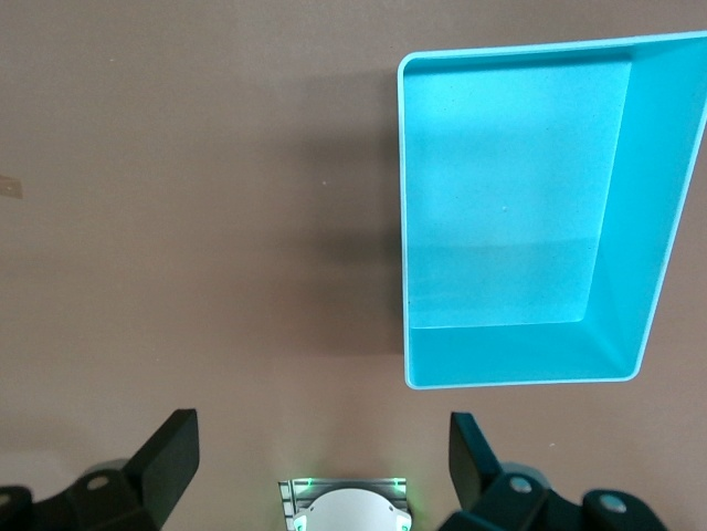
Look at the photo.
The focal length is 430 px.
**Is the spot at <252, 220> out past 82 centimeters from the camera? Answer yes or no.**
no

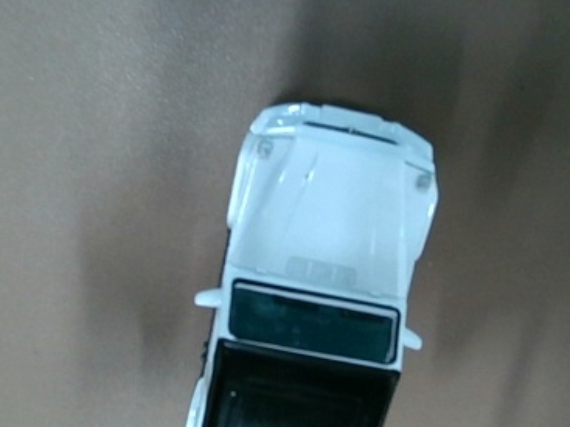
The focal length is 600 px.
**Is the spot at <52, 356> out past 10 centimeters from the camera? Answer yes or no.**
yes

